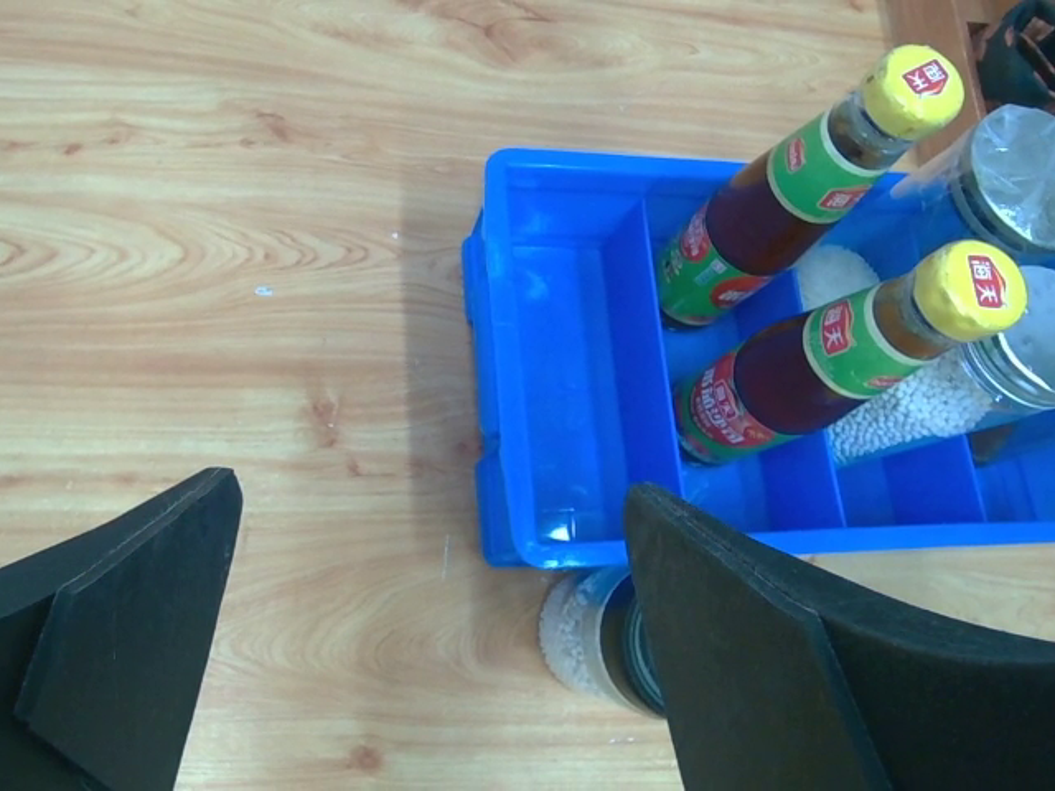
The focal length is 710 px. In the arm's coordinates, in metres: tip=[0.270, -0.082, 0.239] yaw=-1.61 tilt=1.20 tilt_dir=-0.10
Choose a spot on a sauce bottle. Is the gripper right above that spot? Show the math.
Sauce bottle: at (795, 190)
Where the gripper would land: (360, 575)
Error right in the image ~ 0.165 m
Error up in the image ~ 0.153 m
Image right, in the arm's axes = (cos(yaw), sin(yaw)) = (cos(-1.61), sin(-1.61)) = (-0.039, -0.999)
Image up, in the arm's axes = (-sin(yaw), cos(yaw)) = (0.999, -0.039)
Move = error right * image right + error up * image up = 0.165 * (-0.039, -0.999) + 0.153 * (0.999, -0.039) = (0.146, -0.171) m
New position = tip + move = (0.270, -0.082) + (0.146, -0.171) = (0.416, -0.253) m
Distance to move = sqrt(0.146**2 + (-0.171)**2) = 0.225 m
Lined up (within 0.02 m)? 0.225 >= 0.02, so no
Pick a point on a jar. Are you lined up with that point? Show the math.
Jar: at (1017, 374)
Where the gripper would land: (360, 575)
Error right in the image ~ 0.242 m
Error up in the image ~ 0.073 m
Image right, in the arm's axes = (cos(yaw), sin(yaw)) = (cos(-1.61), sin(-1.61)) = (-0.039, -0.999)
Image up, in the arm's axes = (-sin(yaw), cos(yaw)) = (0.999, -0.039)
Move = error right * image right + error up * image up = 0.242 * (-0.039, -0.999) + 0.073 * (0.999, -0.039) = (0.063, -0.245) m
New position = tip + move = (0.270, -0.082) + (0.063, -0.245) = (0.333, -0.327) m
Distance to move = sqrt(0.063**2 + (-0.245)**2) = 0.253 m
Lined up (within 0.02 m)? 0.253 >= 0.02, so no
